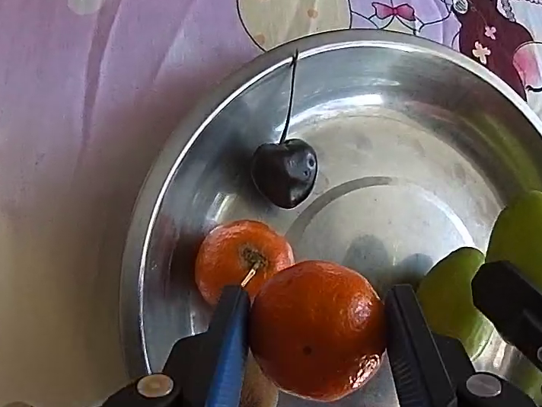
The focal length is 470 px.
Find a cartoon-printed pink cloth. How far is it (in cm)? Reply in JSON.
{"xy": [12, 107], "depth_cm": 16.5}
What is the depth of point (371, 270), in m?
0.212
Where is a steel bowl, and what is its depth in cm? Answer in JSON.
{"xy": [422, 142], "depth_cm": 23.5}
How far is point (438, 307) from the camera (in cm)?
18.8
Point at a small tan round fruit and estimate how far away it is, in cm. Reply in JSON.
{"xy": [258, 396], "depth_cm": 15.9}
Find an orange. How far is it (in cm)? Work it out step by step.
Location: (317, 328)
Endpoints: (251, 310), (383, 349)
Size in the image = sqrt((383 - 251)^2 + (349 - 310)^2) = 138 px
Actual size: about 3.4 cm
Distance from the camera = focal length * actual size / size in the image = 470 * 3.4 / 138 = 11.6 cm
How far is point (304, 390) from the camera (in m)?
0.110
